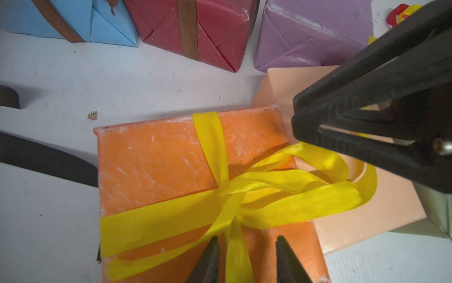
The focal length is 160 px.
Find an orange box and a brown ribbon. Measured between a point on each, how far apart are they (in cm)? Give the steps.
Orange box: pixel (154, 168), depth ≈ 10.5 cm
Brown ribbon: pixel (187, 18), depth ≈ 17.2 cm
Offset across the image ≈ 14.5 cm
Depth offset = 17.2 - 10.5 = 6.7 cm
Total distance = √(offset across the image² + depth offset²) = √(14.5² + 6.7²) = 16.0 cm
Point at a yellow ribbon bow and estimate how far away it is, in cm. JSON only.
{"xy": [303, 197], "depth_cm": 11.4}
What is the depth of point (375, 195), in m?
0.149
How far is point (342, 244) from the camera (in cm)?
13.0
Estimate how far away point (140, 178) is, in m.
0.101
